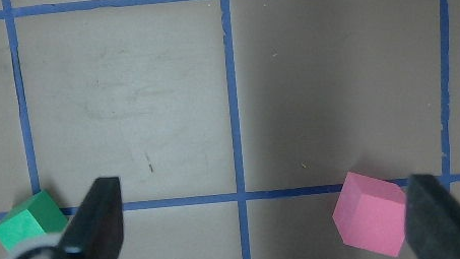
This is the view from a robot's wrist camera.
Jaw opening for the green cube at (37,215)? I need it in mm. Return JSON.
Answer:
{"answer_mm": 41}
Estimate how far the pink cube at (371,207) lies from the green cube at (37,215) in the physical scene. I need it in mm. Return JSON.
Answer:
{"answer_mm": 358}
